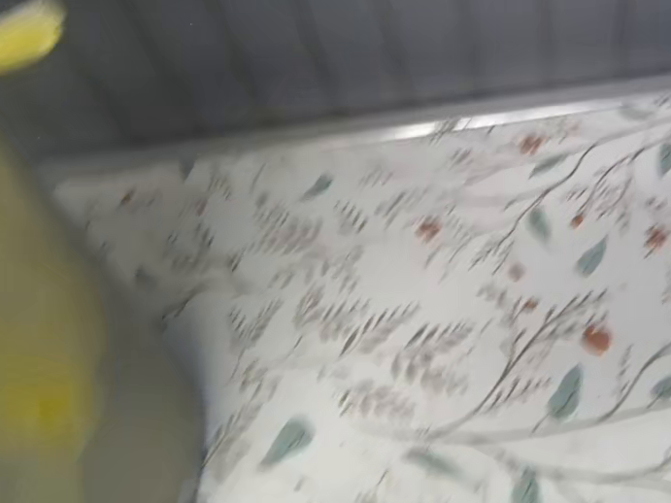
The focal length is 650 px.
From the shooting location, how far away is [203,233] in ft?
1.556

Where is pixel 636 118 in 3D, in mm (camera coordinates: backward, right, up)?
(-412, 207, 85)

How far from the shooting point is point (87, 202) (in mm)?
524

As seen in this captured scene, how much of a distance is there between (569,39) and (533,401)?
0.837 feet

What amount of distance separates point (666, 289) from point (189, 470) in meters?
0.270

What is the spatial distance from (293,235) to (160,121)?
0.173 metres

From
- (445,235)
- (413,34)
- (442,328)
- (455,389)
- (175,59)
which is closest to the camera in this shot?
(455,389)

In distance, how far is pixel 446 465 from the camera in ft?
1.098

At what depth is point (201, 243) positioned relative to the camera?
0.469 metres

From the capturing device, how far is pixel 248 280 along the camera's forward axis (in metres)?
0.440

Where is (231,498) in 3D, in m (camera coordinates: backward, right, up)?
(-0.365, -0.046, -0.113)

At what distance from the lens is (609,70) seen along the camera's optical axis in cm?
46.2

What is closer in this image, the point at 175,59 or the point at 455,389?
the point at 455,389

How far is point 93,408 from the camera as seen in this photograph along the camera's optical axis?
332 millimetres

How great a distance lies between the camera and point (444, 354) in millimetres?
367

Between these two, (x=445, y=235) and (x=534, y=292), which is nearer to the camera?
(x=534, y=292)

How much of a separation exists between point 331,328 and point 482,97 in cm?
19.8

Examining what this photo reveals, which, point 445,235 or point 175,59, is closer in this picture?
point 445,235

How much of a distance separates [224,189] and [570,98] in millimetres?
252

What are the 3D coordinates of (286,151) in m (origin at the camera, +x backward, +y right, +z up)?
(-0.495, -0.030, 0.069)

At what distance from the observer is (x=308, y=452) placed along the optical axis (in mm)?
364

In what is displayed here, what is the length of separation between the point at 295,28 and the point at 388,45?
66 mm

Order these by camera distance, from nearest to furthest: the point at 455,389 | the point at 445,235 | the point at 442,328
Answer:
the point at 455,389
the point at 442,328
the point at 445,235
